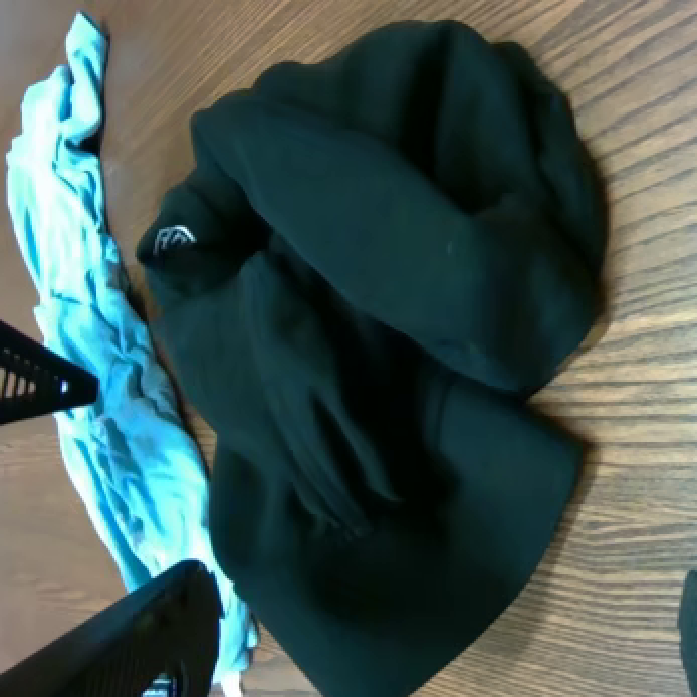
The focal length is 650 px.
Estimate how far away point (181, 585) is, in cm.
8.3
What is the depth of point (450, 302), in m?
0.206
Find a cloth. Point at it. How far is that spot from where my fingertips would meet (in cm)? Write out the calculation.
Where the fingertips would meet: at (446, 597), depth ≈ 9.5 cm
Cloth: at (370, 250), depth ≈ 21.6 cm
Forward = object depth − fingertip depth = 21.6 − 9.5 = 12.1 cm
Right of the fingertips ≈ -2.6 cm
Down from the fingertips ≈ -7.1 cm
Distance = √(forward² + right² + down²) = √(12.1² + (-2.6)² + (-7.1)²) = 14.3 cm
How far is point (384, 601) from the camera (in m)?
0.239
